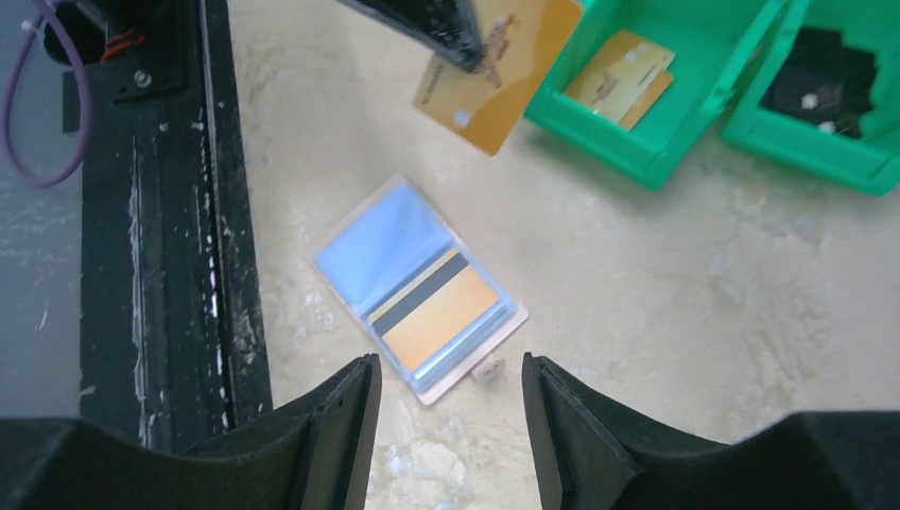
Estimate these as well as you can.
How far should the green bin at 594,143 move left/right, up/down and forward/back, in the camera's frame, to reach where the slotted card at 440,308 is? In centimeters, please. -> left by 11.6 cm, then down by 12.4 cm, then back by 0.6 cm
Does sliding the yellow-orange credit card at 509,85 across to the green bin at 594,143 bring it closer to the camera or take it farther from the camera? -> farther
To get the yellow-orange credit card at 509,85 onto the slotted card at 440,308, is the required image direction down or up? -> down
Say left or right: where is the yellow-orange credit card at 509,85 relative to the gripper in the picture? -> right
